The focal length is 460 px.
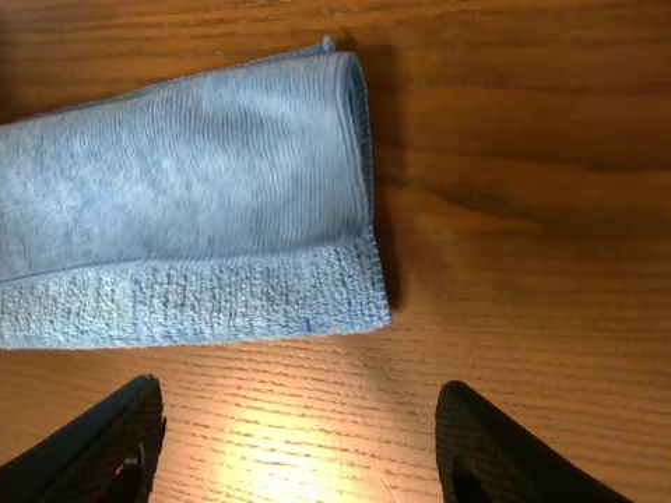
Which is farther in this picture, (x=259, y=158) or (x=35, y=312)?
(x=35, y=312)

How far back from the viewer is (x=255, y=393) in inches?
7.23

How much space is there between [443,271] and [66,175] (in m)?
0.156

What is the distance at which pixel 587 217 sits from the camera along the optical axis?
15.8cm

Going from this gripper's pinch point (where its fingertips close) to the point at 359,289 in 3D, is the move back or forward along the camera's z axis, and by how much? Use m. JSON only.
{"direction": "forward", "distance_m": 0.066}

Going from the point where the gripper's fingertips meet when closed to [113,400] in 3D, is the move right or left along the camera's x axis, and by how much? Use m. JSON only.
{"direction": "left", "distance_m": 0.032}

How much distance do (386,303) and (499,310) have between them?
0.040 meters

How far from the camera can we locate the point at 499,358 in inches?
6.43

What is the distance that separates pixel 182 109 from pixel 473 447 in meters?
0.146

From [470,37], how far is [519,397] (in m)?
0.129

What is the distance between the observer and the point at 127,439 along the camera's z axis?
0.075 metres

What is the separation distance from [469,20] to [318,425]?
0.531ft

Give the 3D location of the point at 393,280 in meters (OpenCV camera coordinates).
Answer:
(0.021, 0.011, 0.172)

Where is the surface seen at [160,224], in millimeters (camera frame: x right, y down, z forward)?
(-70, -11, 177)

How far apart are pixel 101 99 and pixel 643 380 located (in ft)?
0.786

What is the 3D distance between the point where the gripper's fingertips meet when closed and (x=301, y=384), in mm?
87

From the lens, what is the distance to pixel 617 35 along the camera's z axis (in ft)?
0.514

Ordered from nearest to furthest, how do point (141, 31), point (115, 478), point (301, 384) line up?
point (115, 478)
point (301, 384)
point (141, 31)

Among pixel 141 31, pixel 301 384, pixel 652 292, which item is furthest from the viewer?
pixel 141 31

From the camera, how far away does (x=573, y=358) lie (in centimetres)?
15.8

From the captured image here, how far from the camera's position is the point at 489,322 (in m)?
0.164

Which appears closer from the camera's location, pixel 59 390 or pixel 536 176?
pixel 536 176

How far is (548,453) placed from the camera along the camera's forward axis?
6.6cm

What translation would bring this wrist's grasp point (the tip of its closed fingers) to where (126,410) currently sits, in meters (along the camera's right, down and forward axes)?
(-0.028, -0.007, -0.020)

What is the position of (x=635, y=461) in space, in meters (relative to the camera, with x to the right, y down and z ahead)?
(0.096, 0.068, 0.154)

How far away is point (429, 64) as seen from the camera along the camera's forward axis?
170 millimetres

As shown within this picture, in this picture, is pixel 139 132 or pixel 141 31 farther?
pixel 141 31
